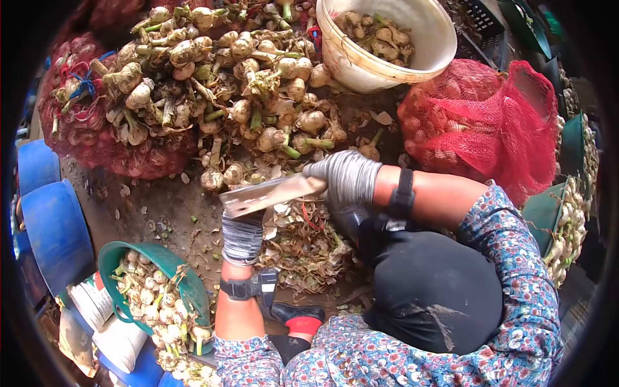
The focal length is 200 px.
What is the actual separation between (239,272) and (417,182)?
11.90 inches

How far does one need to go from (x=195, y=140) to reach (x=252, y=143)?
158 millimetres

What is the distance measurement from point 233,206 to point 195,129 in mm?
311

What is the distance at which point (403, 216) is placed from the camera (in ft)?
0.96

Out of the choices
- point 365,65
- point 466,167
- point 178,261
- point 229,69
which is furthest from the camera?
point 178,261

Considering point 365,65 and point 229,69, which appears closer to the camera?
point 365,65

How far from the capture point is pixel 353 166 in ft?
0.96

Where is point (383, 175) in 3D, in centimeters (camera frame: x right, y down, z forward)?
(10.9, -3.3, 28.3)

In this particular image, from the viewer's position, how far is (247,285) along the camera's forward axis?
286 mm

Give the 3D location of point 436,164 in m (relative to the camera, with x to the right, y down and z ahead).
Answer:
(0.260, -0.068, 0.346)

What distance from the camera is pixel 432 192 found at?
0.807 feet

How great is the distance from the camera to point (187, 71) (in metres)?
0.27

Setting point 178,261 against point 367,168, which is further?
point 178,261

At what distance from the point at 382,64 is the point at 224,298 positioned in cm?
44.6

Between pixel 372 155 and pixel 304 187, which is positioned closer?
pixel 304 187

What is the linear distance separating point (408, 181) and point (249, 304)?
320mm

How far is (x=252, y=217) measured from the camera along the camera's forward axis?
0.29m

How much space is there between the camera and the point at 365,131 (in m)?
0.49

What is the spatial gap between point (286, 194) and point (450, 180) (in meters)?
0.25

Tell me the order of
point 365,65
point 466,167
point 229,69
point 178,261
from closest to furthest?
point 365,65 < point 466,167 < point 229,69 < point 178,261

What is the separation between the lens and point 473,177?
0.32m

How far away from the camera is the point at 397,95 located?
0.45m

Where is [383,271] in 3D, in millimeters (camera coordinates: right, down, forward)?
(104, 107, 259)
